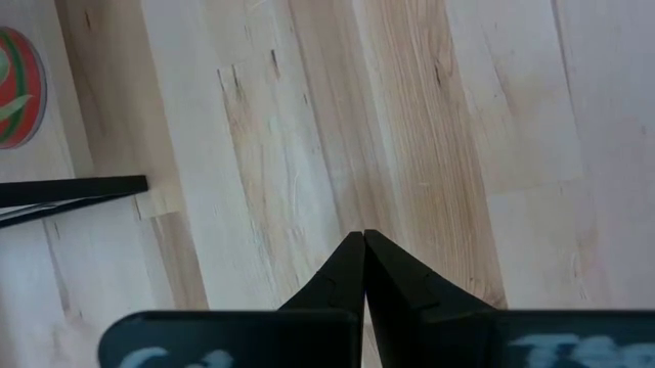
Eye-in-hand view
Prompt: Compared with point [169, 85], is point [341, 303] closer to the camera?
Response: yes

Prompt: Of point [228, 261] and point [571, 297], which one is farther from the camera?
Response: point [228, 261]

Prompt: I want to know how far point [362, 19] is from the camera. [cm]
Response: roughly 17.3 centimetres

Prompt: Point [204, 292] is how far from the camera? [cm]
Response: roughly 21.5 centimetres

